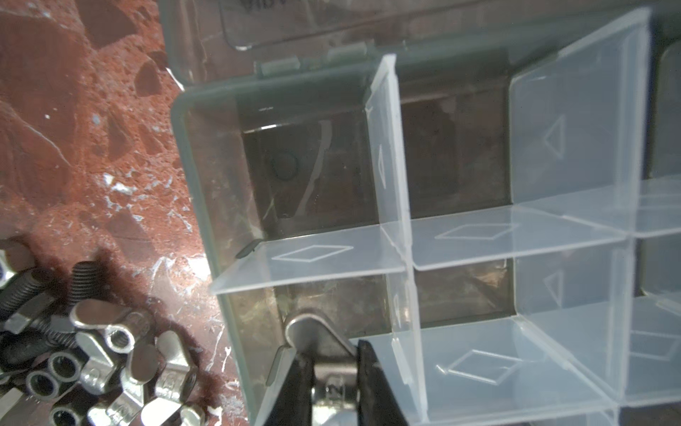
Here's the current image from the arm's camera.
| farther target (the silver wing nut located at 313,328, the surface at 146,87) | The surface at 146,87. |
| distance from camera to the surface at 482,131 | 5.0 inches. |
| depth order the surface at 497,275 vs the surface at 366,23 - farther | The surface at 497,275. |
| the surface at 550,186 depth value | 4.4 inches. |
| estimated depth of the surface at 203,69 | 4.9 inches. |
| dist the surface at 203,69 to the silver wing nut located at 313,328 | 5.2 inches. |
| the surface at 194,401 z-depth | 6.5 inches. |
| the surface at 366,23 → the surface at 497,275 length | 5.8 inches. |
